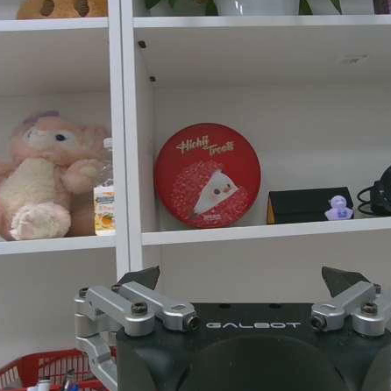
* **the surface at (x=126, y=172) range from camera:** 53 cm
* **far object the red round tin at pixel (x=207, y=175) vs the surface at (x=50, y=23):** the red round tin at pixel (x=207, y=175)
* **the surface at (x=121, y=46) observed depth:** 55 cm
